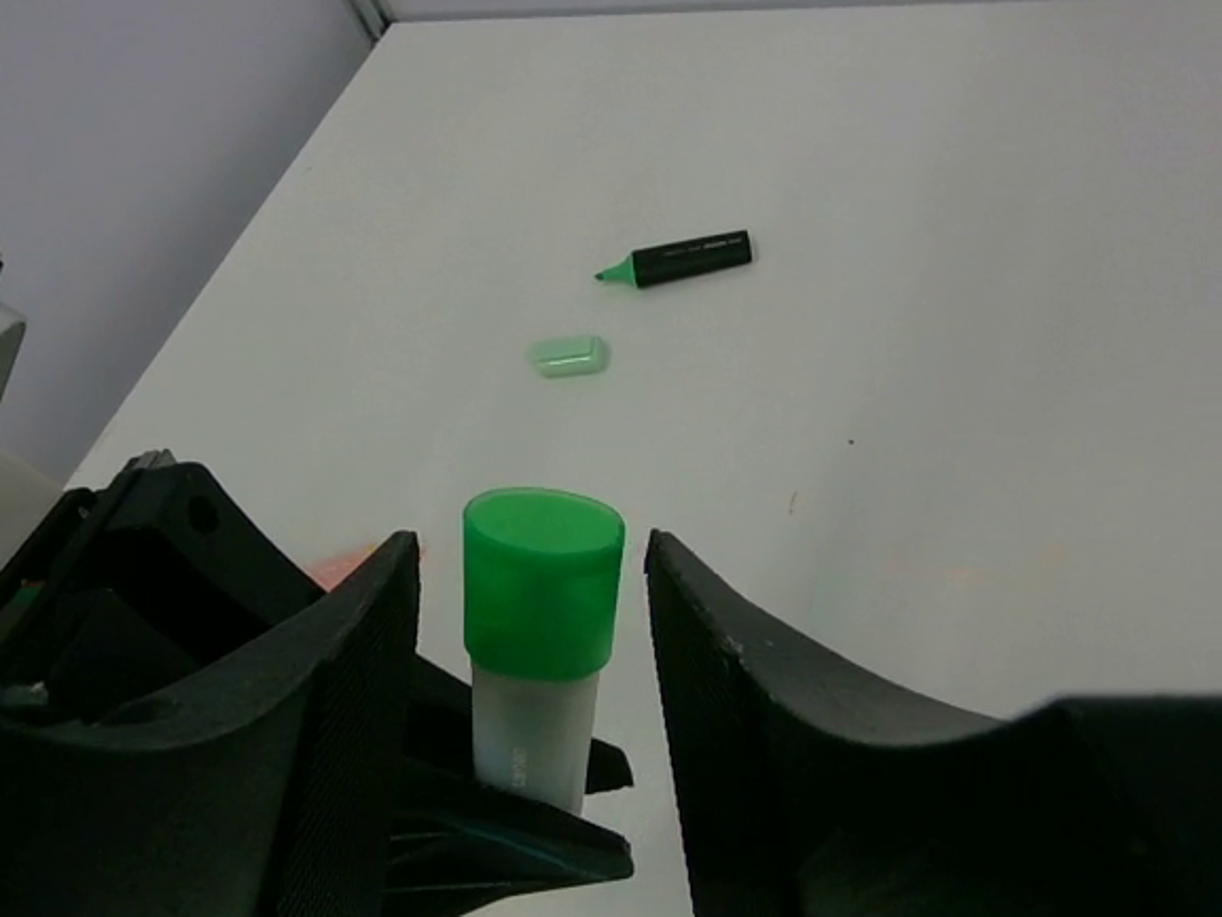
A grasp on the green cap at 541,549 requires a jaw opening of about 2.7 centimeters.
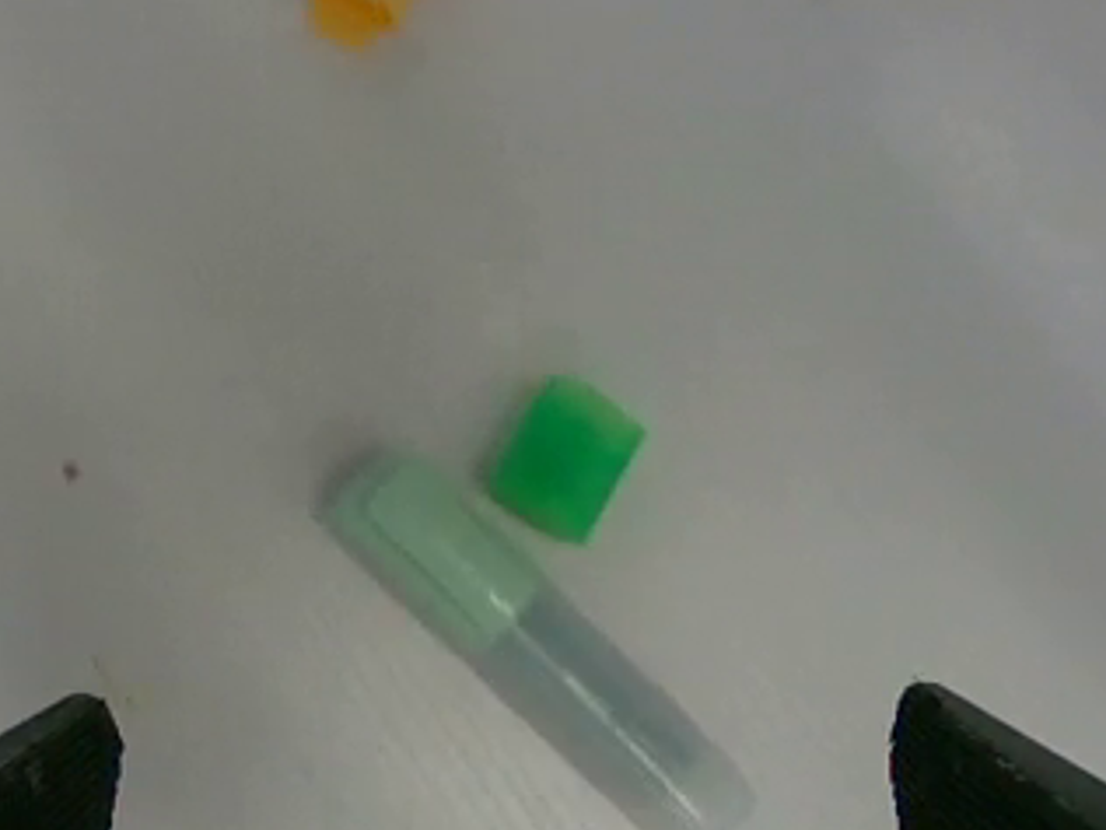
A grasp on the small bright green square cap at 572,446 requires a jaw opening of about 2.6 centimeters.
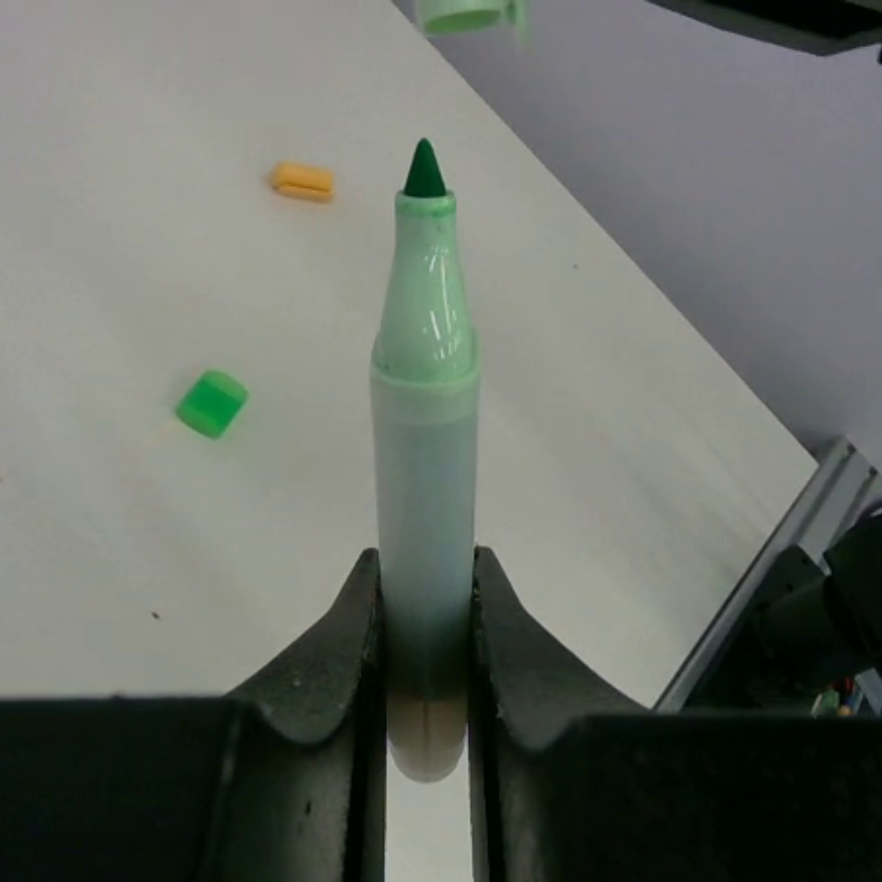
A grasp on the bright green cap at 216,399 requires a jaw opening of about 2.6 centimeters.
